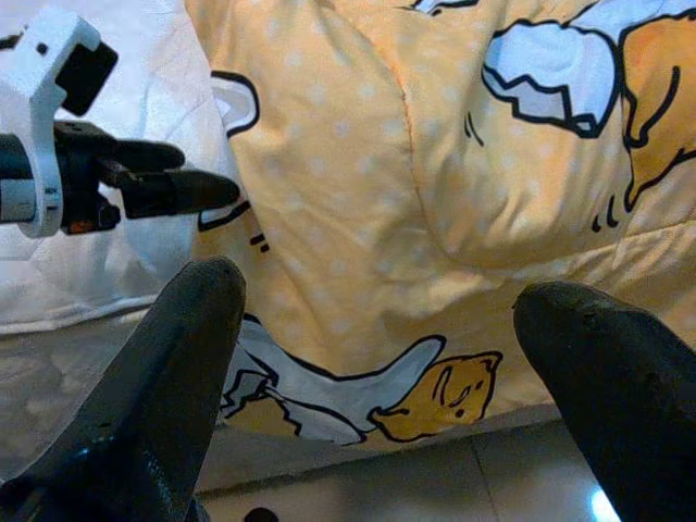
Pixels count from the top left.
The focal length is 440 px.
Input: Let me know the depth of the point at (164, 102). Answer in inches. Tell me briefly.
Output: The point at (164, 102) sits 15.0 inches from the camera.
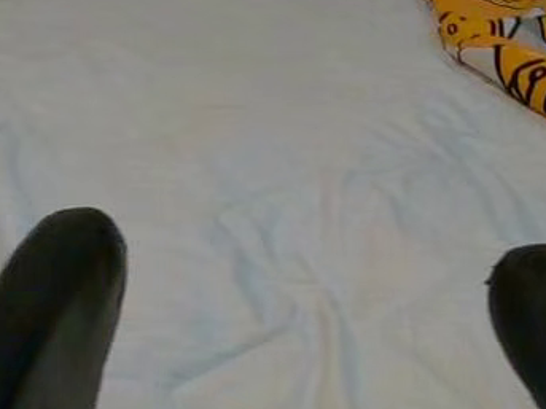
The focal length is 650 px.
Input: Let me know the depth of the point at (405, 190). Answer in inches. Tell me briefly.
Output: The point at (405, 190) sits 16.5 inches from the camera.
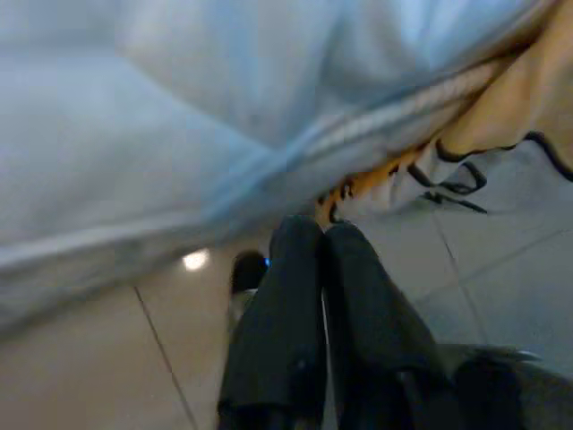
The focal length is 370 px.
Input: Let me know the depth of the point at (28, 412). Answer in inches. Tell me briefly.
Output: The point at (28, 412) sits 20.9 inches from the camera.
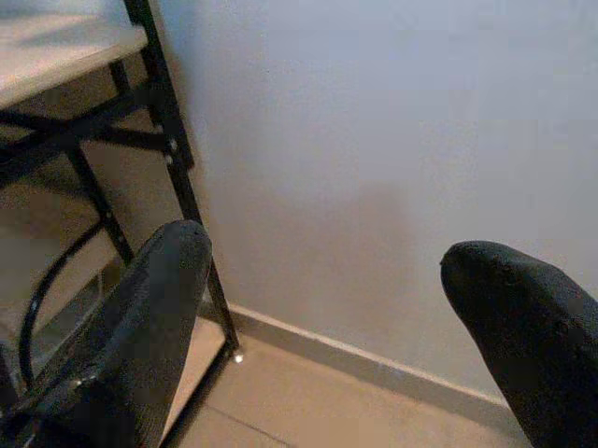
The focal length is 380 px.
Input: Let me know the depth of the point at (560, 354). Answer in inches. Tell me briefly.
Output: The point at (560, 354) sits 2.5 inches from the camera.
